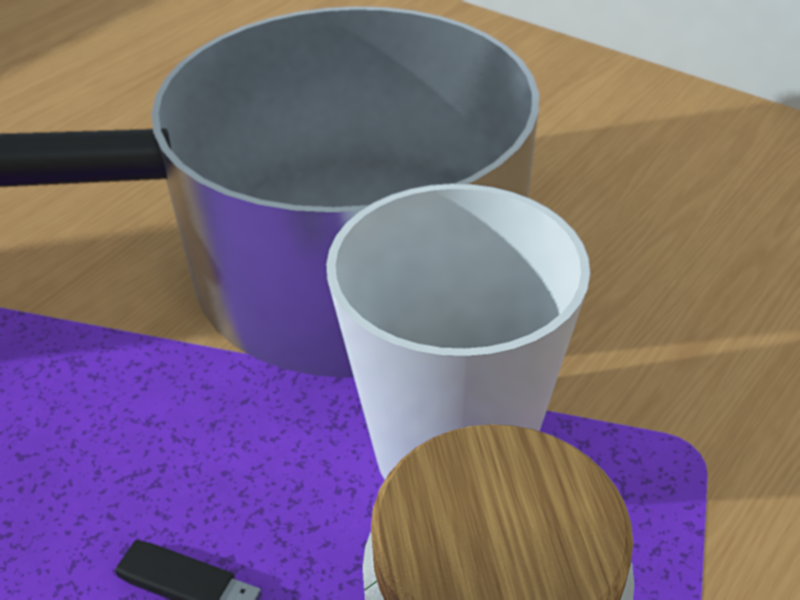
- How far back from the lens is the cup @ (x=459, y=298)? Measure in mm.
= 392
- What's the as-the-crow-flies distance from the surface at (x=132, y=97) to the pot @ (x=303, y=145)? Measure in mm.
= 147
- Find the distance between the cup @ (x=459, y=298) and the surface at (x=457, y=198). Measure in mm.
= 46
